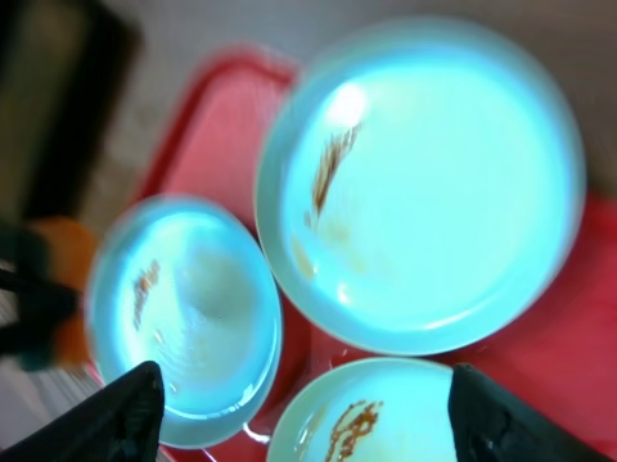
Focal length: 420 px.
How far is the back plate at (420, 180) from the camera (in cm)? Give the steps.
Physical size ≈ 20.4 cm
Opposite edges: (339, 338), (502, 39)
Size in the image = sqrt((502 - 339)^2 + (338 - 39)^2) = 341 px
Depth = focal length * physical size / size in the image = 420 * 20.4 / 341 = 25.1 cm
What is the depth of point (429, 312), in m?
0.240
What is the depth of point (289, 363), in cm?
28.7
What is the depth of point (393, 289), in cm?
25.5
